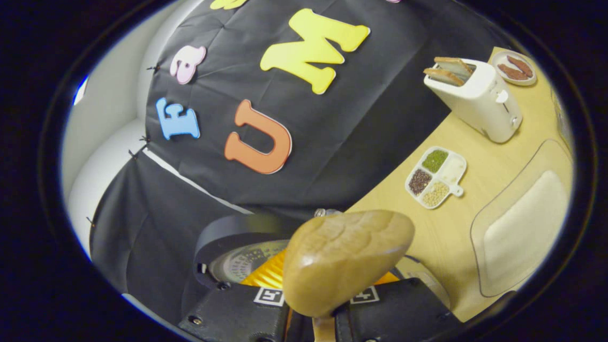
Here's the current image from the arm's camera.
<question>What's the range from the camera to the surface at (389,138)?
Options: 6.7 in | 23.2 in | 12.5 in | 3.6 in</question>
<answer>23.2 in</answer>
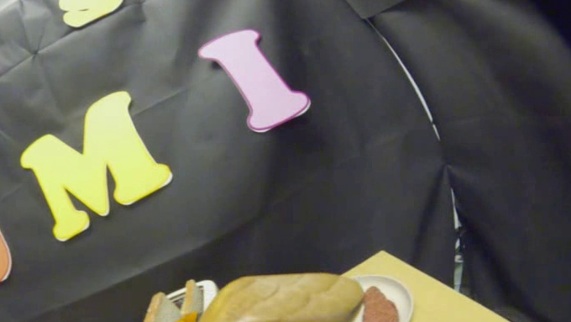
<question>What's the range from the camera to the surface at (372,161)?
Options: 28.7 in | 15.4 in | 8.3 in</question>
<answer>28.7 in</answer>
